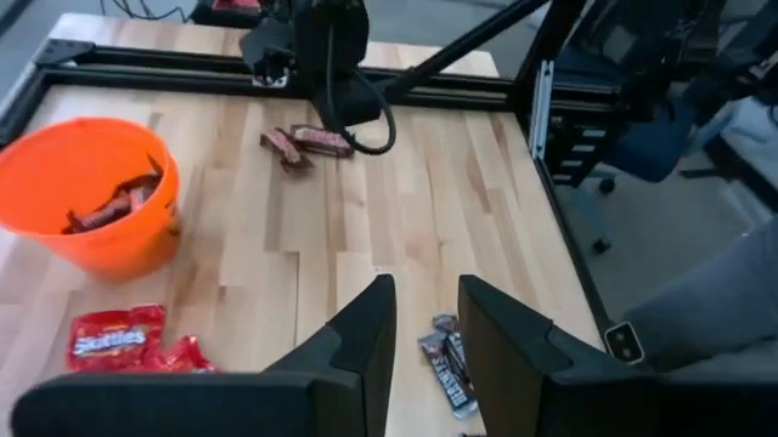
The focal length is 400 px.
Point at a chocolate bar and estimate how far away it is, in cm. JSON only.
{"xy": [460, 396], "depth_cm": 40.3}
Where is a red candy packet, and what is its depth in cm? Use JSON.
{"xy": [114, 335], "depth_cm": 38.0}
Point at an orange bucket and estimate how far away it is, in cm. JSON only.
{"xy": [66, 164], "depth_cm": 40.5}
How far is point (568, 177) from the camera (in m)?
0.842
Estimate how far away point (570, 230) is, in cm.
56.4
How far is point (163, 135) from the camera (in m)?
0.546
